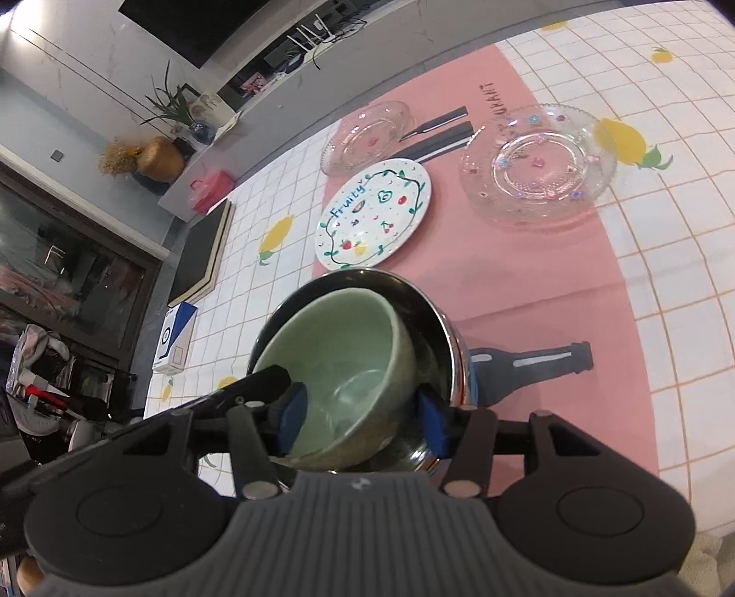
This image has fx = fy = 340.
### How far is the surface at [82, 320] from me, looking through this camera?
2.07 m

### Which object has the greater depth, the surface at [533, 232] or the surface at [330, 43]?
the surface at [330, 43]

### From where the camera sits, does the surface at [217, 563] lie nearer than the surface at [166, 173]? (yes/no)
yes

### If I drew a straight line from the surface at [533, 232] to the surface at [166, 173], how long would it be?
2.38 m

